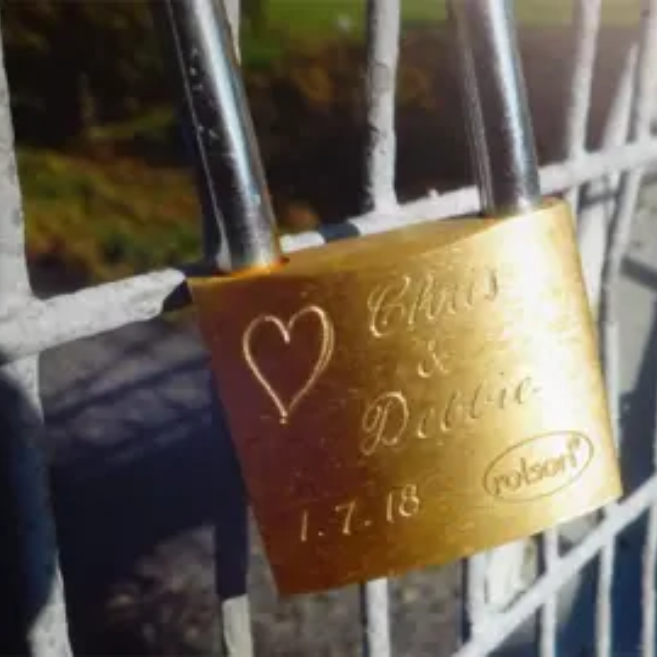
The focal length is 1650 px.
Operator: With the gripper opened to 2.6cm, will the padlock body at column 414, row 397 fit between the fingers? Return a boolean.
Robot: False
Operator: What distance separates the padlock body at column 414, row 397 from the camera in centimeters? Roughly is fine. Number only.
Robot: 21
